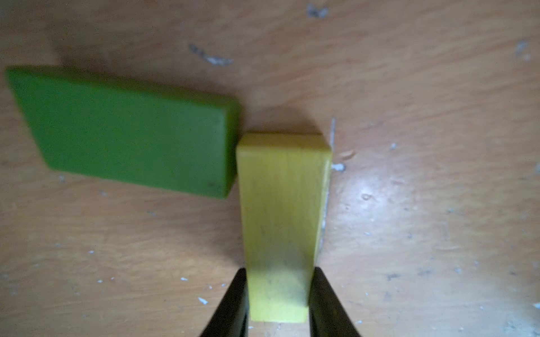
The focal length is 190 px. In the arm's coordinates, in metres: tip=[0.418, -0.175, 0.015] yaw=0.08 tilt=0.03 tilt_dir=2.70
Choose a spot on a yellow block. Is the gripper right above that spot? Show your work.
Yellow block: at (280, 270)
Where the gripper would land: (276, 277)
Error right in the image ~ 0.002 m
Error up in the image ~ 0.019 m
Image right, in the arm's axes = (cos(yaw), sin(yaw)) = (cos(0.08), sin(0.08)) = (0.997, 0.080)
Image up, in the arm's axes = (-sin(yaw), cos(yaw)) = (-0.080, 0.997)
Move = error right * image right + error up * image up = 0.002 * (0.997, 0.080) + 0.019 * (-0.080, 0.997) = (0.000, 0.019) m
Target = tip + move = (0.418, -0.175) + (0.000, 0.019) = (0.418, -0.156) m
Length of the move = sqrt(0.000**2 + 0.019**2) = 0.019 m
Lined up (within 0.02 m)? 0.019 < 0.02, so yes
